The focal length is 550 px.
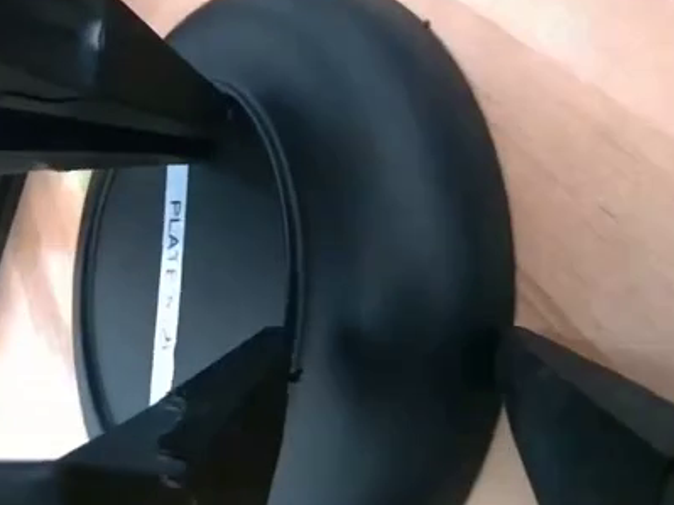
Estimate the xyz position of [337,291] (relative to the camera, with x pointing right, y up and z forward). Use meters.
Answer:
(0.000, -0.008, 0.109)

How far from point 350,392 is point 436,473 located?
0.02 meters

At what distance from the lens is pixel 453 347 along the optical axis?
0.10 m

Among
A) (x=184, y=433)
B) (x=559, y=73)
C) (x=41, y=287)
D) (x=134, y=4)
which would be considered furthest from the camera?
(x=41, y=287)

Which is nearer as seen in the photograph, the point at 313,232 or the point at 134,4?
the point at 313,232

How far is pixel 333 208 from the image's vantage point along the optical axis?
111mm

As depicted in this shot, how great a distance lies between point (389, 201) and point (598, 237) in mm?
37

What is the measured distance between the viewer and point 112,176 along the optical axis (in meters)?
0.18

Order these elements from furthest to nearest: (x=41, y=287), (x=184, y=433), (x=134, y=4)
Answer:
1. (x=41, y=287)
2. (x=134, y=4)
3. (x=184, y=433)

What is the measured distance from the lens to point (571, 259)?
9.4 centimetres

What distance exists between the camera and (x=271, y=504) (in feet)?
0.37

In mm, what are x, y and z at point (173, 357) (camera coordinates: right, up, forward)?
(-44, -28, 148)

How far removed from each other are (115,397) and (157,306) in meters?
0.03

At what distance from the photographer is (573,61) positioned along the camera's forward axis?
0.10 metres

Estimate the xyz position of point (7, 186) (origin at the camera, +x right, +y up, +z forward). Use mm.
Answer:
(-202, 41, 341)

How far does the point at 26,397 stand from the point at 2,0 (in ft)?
0.88

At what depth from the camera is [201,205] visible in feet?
0.48

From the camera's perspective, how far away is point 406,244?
0.336 ft

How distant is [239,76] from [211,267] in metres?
0.05

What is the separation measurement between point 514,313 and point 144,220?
0.11 metres

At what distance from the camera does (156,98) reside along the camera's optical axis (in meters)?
0.13

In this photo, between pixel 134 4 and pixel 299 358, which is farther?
pixel 134 4

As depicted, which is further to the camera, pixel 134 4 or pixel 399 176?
pixel 134 4
